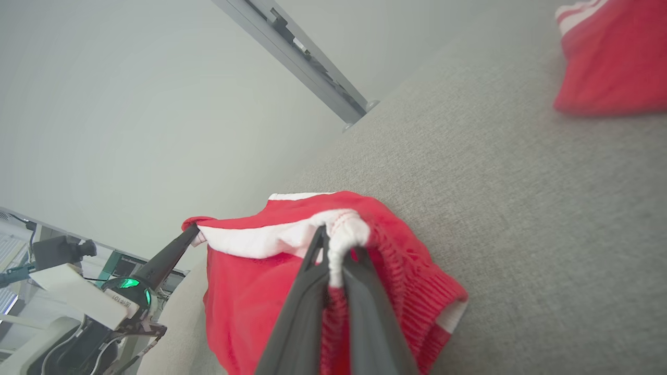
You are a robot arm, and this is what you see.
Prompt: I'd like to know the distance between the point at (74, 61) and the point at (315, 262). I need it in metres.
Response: My estimate is 0.617m.

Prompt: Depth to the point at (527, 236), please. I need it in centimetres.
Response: Somewhere near 11.0cm.

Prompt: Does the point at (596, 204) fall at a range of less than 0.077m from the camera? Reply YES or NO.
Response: NO.

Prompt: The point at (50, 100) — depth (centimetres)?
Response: I'd say 46.8cm.

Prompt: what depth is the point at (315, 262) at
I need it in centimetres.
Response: Depth: 8.0cm.

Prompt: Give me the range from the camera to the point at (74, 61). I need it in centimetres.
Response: The point at (74, 61) sits about 42.6cm away.

